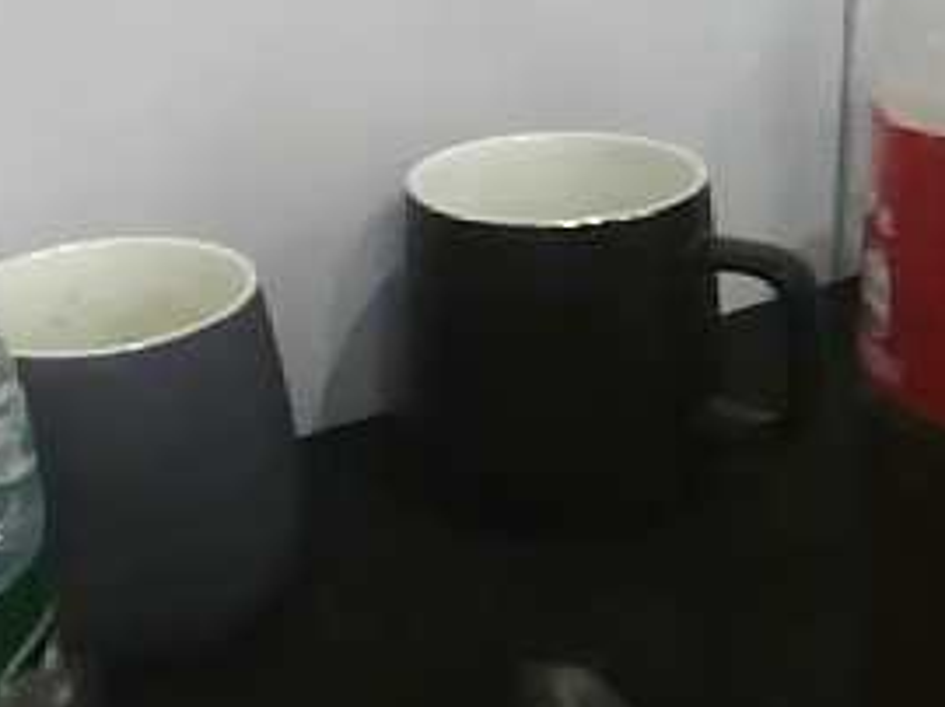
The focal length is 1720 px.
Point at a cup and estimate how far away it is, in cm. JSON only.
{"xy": [561, 250], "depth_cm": 40.8}
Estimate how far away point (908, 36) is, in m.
0.238
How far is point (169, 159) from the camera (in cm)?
47.0
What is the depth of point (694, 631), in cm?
38.5
